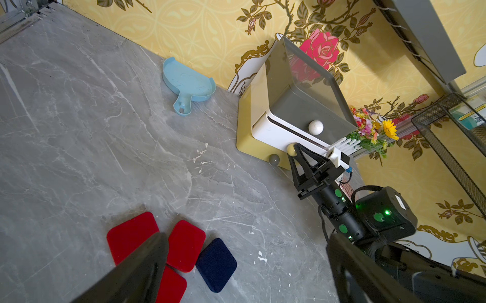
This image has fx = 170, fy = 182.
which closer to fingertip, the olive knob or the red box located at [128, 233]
red box
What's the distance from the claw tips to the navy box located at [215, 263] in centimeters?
22.6
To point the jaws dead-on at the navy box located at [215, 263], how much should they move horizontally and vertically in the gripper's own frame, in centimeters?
left by 4.7, down by 19.5
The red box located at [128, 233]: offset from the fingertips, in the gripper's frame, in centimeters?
left by 16.3, down by 12.2, forward by 9.9
